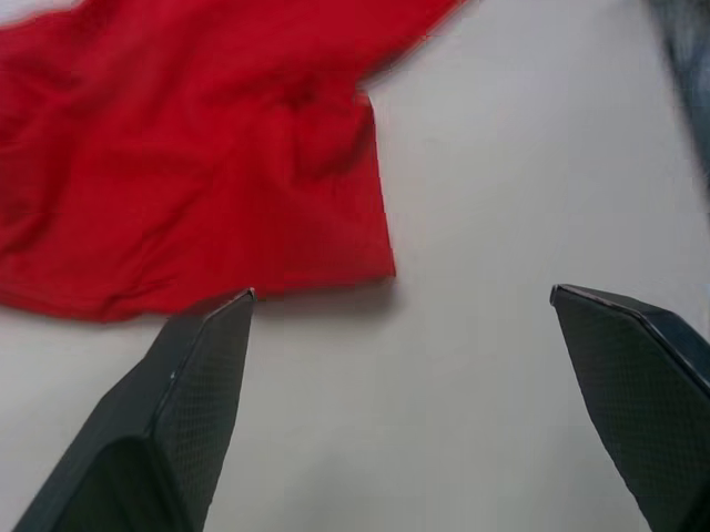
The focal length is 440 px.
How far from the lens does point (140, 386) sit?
60 mm

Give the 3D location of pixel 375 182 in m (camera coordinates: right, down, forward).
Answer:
(0.011, -0.040, 0.206)

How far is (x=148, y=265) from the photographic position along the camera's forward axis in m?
0.195

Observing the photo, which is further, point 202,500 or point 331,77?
point 331,77

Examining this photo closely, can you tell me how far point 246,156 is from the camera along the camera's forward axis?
0.704 feet

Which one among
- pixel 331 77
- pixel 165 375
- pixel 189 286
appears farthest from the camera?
pixel 331 77

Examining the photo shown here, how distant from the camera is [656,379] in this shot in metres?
0.065

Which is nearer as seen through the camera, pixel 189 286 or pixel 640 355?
pixel 640 355

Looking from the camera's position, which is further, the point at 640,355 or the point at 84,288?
the point at 84,288

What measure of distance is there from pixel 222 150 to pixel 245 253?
0.073 meters

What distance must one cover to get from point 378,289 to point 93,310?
0.124m

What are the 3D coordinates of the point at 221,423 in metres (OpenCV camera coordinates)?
(-0.023, 0.028, 0.076)

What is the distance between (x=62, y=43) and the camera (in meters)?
0.281

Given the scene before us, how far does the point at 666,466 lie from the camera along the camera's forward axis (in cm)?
6.3

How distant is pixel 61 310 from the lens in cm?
19.3

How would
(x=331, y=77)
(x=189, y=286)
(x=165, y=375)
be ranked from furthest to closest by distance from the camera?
1. (x=331, y=77)
2. (x=189, y=286)
3. (x=165, y=375)

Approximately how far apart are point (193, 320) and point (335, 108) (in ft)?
0.609

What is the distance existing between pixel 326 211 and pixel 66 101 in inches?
7.14

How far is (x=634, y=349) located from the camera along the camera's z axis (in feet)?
0.229

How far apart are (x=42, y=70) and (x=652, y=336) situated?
0.341 m

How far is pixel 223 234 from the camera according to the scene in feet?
0.645

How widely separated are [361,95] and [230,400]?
199 millimetres

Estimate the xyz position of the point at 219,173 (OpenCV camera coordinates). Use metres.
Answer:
(-0.067, -0.047, 0.220)
